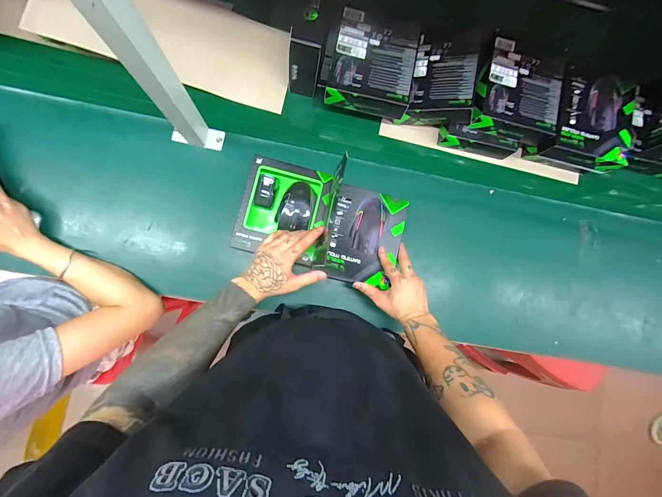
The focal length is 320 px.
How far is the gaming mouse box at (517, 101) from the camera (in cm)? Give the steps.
Opposite edges: (477, 78), (561, 112)
Physical size ≈ 18.4 cm
Size in the image = sqrt((561 - 477)^2 + (112 - 78)^2) = 91 px
Distance from the camera = focal length * physical size / size in the image = 320 * 18.4 / 91 = 64.7 cm
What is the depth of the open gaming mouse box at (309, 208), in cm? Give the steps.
Opposite edges: (245, 188), (404, 231)
Physical size ≈ 32.4 cm
Size in the image = sqrt((404 - 245)^2 + (231 - 188)^2) = 165 px
Distance from the camera = focal length * physical size / size in the image = 320 * 32.4 / 165 = 62.8 cm
